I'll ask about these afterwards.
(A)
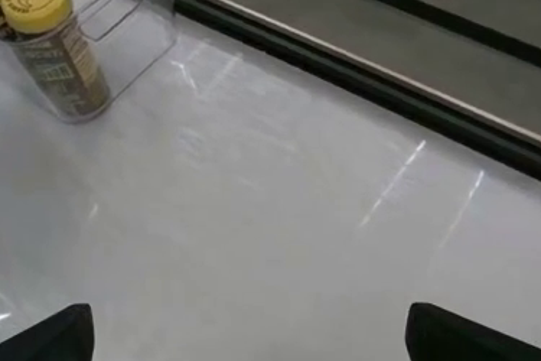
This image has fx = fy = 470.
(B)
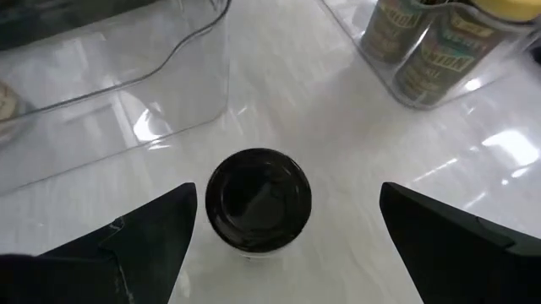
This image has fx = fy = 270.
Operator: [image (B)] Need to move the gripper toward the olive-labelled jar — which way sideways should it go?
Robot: Right
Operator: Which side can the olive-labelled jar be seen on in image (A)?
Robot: Left
